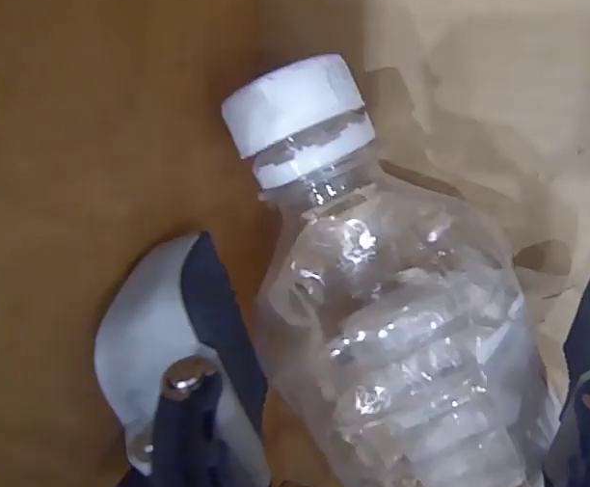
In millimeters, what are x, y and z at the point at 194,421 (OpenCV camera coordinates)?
(-18, 32, 87)

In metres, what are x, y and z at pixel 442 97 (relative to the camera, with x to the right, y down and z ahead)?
(0.046, -0.047, 0.143)

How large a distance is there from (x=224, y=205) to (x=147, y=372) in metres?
0.064

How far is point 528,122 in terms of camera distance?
134mm

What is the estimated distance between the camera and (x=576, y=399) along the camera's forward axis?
7.5 centimetres

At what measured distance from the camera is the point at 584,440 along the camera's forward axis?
6.8cm

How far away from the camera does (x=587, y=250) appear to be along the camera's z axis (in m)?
0.136

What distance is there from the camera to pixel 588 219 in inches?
5.24

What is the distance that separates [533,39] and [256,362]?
0.122m

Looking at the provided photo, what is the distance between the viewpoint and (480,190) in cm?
14.4

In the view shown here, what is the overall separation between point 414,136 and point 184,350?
3.78 inches

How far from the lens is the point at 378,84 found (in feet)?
0.495

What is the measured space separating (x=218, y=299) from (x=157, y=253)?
0.020 meters

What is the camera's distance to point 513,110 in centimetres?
13.5

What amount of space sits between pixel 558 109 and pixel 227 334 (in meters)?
0.116

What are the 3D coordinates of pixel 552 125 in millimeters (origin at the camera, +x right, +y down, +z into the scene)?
(79, -37, 131)

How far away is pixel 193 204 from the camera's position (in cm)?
14.3
